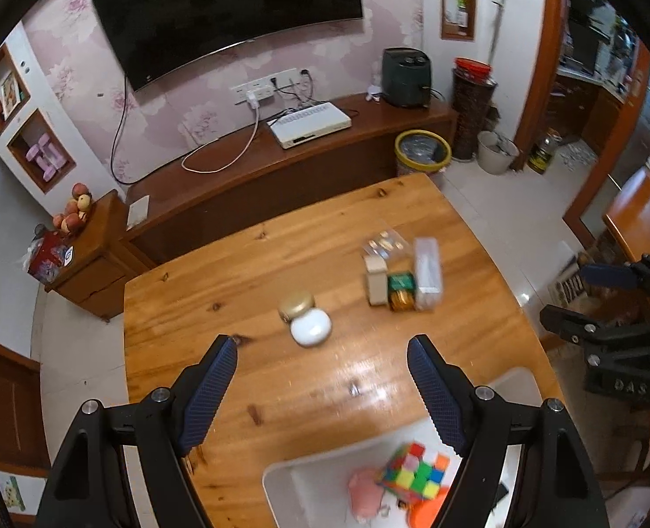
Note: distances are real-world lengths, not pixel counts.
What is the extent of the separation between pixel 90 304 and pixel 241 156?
3.468 ft

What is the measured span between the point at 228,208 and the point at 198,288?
2.528 feet

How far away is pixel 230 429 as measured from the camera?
0.297 meters

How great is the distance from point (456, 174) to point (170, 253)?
1.585 metres

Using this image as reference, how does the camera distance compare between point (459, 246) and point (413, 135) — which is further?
point (413, 135)

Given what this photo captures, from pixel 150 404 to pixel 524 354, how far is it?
425mm

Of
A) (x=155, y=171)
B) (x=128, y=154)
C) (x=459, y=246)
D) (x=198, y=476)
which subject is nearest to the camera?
(x=198, y=476)

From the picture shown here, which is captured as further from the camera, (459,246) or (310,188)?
(310,188)

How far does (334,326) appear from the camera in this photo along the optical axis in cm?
36.0

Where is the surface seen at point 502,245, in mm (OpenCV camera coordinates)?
(850, -91, 1093)

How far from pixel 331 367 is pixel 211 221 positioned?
0.994 meters

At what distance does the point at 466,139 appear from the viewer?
1.261 m

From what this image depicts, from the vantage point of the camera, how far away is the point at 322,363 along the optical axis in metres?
0.335

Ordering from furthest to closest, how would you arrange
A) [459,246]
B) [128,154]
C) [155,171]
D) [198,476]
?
[155,171]
[128,154]
[459,246]
[198,476]

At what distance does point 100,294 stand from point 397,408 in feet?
4.392

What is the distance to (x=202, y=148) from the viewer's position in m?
1.157

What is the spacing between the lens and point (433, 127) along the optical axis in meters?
1.120

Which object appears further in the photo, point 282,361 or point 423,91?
point 423,91

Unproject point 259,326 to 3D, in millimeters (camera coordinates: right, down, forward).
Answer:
(-93, 89, 370)

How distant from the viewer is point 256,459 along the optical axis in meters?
0.274

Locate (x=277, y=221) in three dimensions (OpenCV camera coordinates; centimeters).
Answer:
(-8.3, -7.4, 46.4)

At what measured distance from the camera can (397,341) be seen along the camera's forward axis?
0.339 m

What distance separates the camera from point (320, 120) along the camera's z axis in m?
1.053
